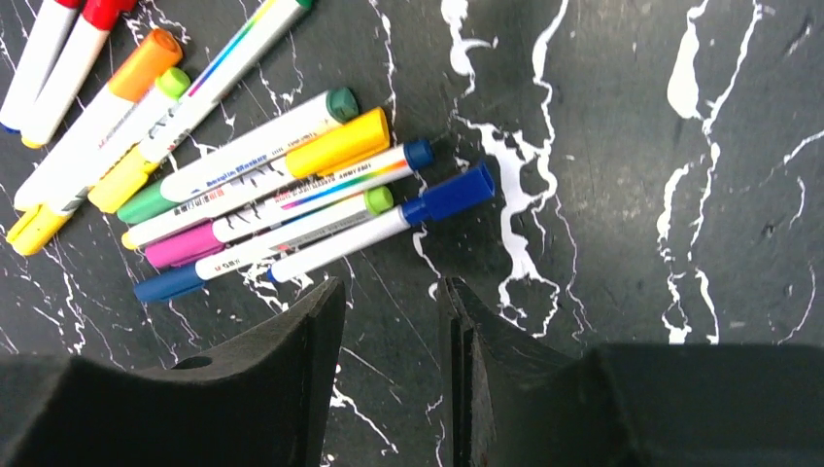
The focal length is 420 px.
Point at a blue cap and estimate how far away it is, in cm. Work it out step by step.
Location: (467, 190)
Opposite edges: (406, 220), (492, 178)
Apparent size = √((492 - 406)² + (220 - 178)²) = 96 px
Physical size ≈ 3.5 cm
Distance from the camera = focal length × physical size / apparent size = 420 × 3.5 / 96 = 15.3 cm
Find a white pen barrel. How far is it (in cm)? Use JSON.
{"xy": [387, 224], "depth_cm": 16.1}
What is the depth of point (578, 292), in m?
0.166
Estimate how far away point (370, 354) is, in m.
0.203
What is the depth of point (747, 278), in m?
0.149
